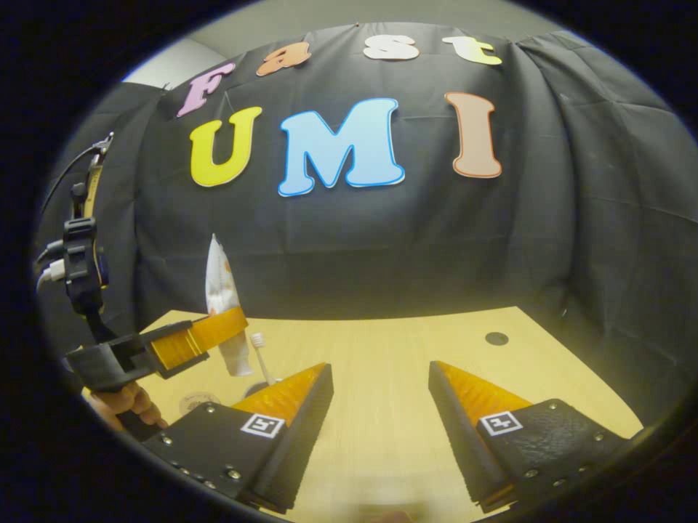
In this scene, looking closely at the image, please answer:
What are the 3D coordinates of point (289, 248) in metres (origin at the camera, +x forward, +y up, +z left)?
(0.617, 0.039, 0.162)

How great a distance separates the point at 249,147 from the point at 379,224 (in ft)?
1.589

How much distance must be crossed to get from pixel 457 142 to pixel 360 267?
1.473ft

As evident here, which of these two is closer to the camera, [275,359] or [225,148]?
[275,359]

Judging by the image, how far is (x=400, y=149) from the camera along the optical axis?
1.648ft

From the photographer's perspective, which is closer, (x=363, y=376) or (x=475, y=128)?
(x=363, y=376)

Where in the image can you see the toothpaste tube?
[219, 283]

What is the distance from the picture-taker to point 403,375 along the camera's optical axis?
326 millimetres

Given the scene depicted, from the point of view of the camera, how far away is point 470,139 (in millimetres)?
455

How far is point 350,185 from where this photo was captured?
21.70 inches

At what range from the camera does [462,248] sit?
1.791ft

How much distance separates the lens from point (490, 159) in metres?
0.461

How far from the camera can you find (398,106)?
0.474 metres

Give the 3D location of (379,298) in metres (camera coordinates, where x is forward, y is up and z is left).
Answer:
(0.609, -0.111, -0.079)

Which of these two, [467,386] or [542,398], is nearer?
[467,386]

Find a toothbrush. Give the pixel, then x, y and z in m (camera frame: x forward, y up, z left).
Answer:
(257,345), at (0.261, -0.117, 0.119)

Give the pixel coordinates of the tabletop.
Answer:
(389, 349)

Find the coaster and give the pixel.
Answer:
(198, 402)

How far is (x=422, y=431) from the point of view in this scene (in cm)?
20.5

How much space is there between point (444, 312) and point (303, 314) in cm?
40.4

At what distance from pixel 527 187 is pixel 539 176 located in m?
0.064
